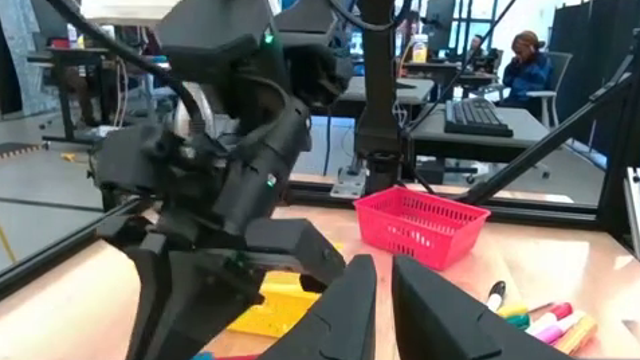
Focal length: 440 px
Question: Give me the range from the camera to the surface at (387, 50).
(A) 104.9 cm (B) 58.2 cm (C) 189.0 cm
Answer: B

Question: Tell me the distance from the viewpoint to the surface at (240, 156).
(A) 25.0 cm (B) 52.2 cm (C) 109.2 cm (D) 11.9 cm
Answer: A

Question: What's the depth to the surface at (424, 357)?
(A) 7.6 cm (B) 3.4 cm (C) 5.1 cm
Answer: A

